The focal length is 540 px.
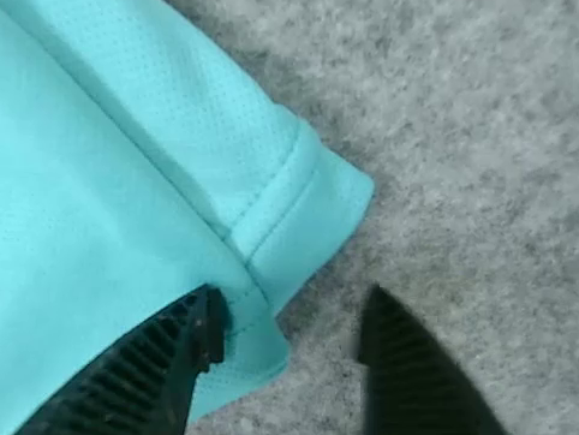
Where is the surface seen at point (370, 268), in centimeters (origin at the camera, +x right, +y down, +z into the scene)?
(2.1, 1.3, 14.3)

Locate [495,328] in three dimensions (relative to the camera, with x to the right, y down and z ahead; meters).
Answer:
(0.056, 0.030, 0.152)

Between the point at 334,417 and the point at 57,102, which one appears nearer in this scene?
the point at 57,102

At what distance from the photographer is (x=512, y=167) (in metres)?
0.13

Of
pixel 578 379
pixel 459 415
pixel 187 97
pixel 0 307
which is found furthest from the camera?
pixel 578 379

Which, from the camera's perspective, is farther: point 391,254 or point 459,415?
point 391,254

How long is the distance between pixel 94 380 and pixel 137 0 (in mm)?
72

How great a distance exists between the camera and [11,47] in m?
0.11

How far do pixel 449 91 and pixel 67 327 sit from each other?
109mm

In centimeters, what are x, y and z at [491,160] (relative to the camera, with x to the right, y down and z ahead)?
(4.8, -1.3, 13.3)

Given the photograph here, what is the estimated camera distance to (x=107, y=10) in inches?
4.16

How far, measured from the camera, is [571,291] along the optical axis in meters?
0.15

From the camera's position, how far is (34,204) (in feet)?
0.40

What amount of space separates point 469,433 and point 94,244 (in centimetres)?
8.9

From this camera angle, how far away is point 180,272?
127mm

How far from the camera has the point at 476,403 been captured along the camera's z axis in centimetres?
9.2

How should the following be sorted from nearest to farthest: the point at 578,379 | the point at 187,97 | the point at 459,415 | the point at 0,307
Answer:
the point at 459,415 < the point at 187,97 < the point at 0,307 < the point at 578,379

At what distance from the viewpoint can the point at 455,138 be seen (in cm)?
13.0

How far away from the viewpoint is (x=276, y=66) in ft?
0.40

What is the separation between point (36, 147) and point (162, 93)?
0.101 feet

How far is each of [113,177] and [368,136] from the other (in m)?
0.06

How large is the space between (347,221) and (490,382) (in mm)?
73

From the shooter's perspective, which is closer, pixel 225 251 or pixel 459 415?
pixel 459 415
